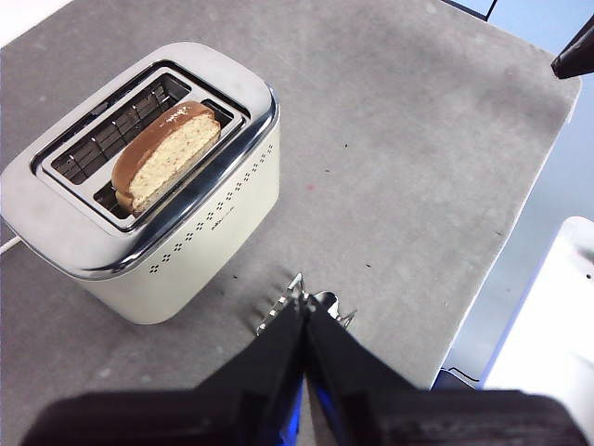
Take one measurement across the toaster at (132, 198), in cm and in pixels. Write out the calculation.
Physical size ≈ 25.1 cm
Endpoints: (61, 270), (255, 76)
Apparent size = sqrt((255 - 61)^2 + (270 - 76)^2) = 274 px
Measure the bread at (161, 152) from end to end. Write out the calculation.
Physical size ≈ 10.3 cm
Endpoints: (117, 197), (208, 108)
Apparent size = sqrt((208 - 117)^2 + (197 - 108)^2) = 127 px
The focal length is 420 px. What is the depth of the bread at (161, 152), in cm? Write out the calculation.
Distance from the camera = focal length * physical size / apparent size = 420 * 10.3 / 127 = 34.1 cm
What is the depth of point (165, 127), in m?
0.326
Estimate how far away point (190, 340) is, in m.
0.481
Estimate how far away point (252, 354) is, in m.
0.092
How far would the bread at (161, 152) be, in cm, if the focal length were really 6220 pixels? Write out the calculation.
Distance from the camera = focal length * physical size / apparent size = 6220 * 10.3 / 127 = 504.5 cm
